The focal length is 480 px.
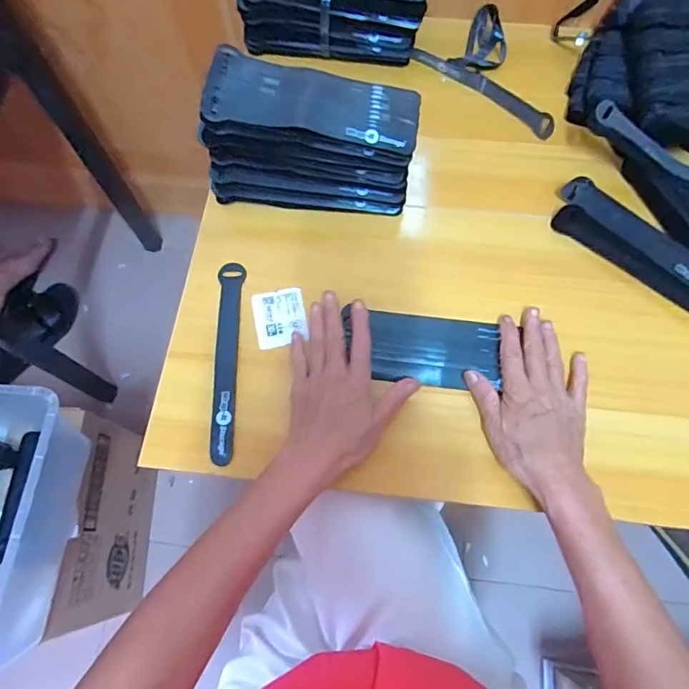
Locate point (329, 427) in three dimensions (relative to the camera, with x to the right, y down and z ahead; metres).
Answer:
(-0.012, 0.067, 0.393)

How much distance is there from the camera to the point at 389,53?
57.1 cm

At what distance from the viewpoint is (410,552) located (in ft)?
1.368

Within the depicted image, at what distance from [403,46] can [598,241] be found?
319 mm

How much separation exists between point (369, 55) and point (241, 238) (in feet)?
0.918

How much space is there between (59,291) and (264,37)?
29.45 inches

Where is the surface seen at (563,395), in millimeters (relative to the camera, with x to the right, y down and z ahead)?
(191, 44, 419)

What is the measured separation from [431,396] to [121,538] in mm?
600

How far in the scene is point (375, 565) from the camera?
1.346 ft

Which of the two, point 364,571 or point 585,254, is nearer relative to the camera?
point 364,571

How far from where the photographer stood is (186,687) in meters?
0.301

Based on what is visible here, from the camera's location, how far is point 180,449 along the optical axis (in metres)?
0.419

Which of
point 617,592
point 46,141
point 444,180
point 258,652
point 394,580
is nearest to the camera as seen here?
point 617,592

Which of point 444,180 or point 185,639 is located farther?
point 444,180

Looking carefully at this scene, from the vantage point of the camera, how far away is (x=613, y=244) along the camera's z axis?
19.21 inches

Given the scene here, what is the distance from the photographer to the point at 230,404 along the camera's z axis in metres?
0.435

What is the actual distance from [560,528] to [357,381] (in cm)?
19.2

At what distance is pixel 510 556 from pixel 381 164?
69.1cm

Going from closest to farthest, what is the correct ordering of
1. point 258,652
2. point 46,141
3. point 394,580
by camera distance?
point 394,580 < point 258,652 < point 46,141

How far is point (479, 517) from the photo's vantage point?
849 mm

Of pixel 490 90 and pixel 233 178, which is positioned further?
pixel 490 90

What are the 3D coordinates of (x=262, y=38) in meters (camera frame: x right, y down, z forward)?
(-0.095, -0.354, 0.558)

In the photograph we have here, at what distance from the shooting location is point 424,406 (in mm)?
438
